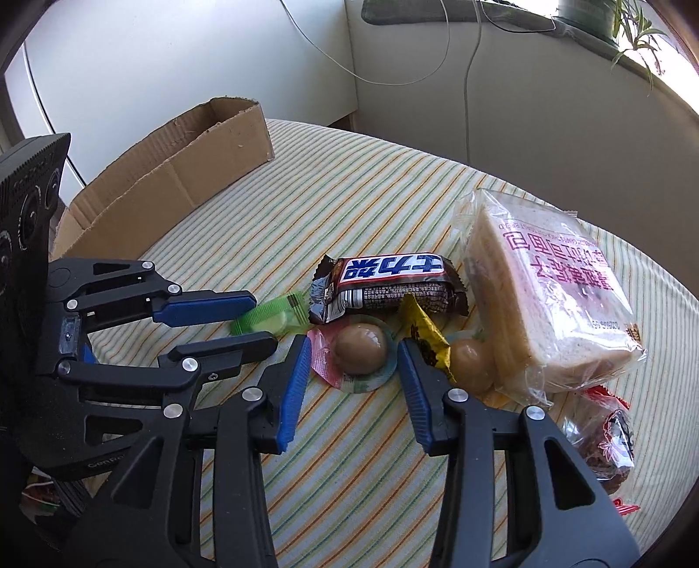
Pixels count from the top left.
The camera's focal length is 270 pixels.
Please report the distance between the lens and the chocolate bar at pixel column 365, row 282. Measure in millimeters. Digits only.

134

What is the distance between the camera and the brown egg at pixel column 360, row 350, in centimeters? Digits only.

12.1

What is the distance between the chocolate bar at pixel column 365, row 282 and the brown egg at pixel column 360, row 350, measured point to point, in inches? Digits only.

1.3

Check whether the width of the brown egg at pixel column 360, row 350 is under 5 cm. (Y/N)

Y

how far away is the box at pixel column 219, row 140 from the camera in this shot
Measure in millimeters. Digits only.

194

